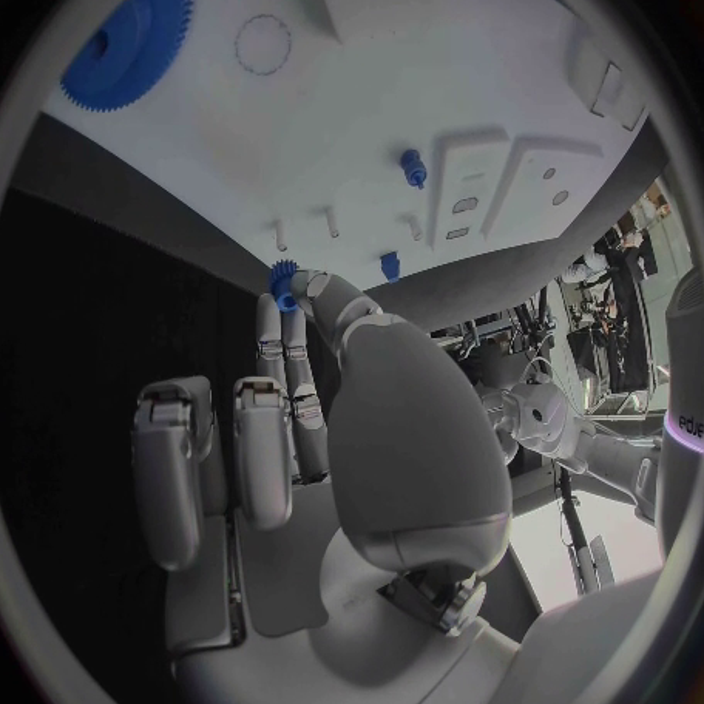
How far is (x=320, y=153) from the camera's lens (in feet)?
0.321

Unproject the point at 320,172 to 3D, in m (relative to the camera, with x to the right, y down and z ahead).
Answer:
(-0.018, -0.088, 0.109)

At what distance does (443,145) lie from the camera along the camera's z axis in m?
0.100

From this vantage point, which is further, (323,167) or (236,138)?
(323,167)

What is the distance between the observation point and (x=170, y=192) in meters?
0.079

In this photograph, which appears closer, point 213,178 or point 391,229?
point 213,178

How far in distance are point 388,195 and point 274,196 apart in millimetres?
81

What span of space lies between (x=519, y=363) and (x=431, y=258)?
149.5 cm

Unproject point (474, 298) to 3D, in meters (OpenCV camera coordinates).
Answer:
(0.280, -0.098, 0.426)

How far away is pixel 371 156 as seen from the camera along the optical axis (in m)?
0.107

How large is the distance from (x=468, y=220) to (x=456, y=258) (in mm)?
82

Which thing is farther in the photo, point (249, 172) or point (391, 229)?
point (391, 229)

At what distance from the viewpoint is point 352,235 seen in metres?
0.173

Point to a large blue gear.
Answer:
[127, 42]

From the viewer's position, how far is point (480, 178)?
121 mm

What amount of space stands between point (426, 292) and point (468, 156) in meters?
0.251

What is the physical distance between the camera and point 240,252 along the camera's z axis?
6.03 inches

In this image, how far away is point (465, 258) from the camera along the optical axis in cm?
26.2

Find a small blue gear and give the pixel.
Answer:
(283, 281)
